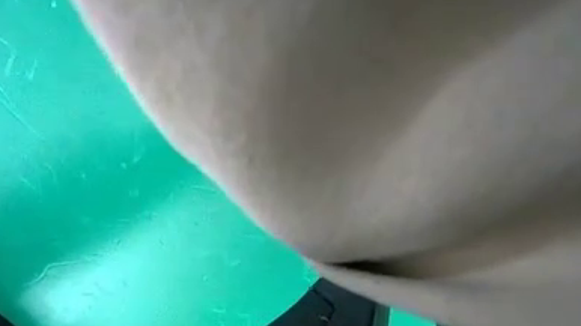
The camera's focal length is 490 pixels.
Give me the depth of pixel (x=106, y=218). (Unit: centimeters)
22.9 cm
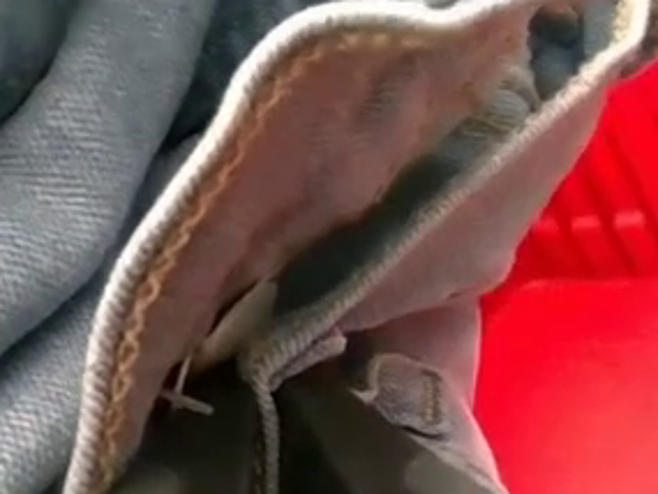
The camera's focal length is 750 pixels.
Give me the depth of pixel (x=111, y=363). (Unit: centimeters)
6.7 cm
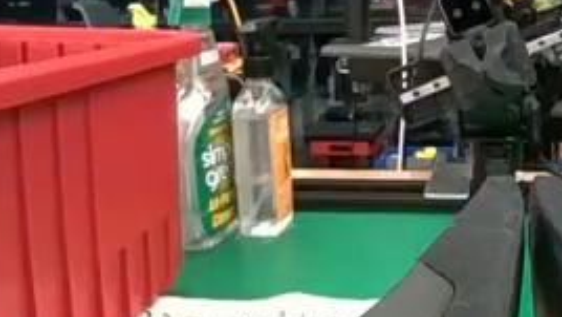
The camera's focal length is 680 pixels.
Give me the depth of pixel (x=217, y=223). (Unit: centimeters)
73.7 cm
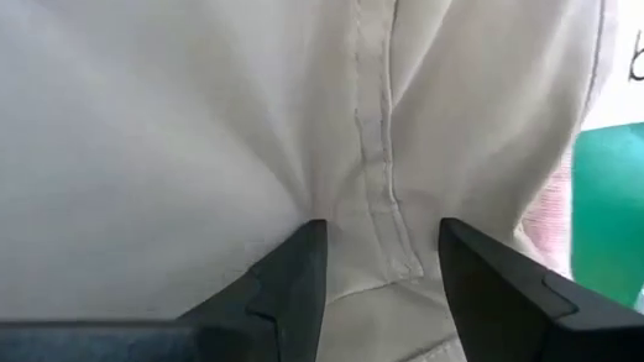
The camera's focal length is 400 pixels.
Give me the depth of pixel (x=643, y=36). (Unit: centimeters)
21.4 cm
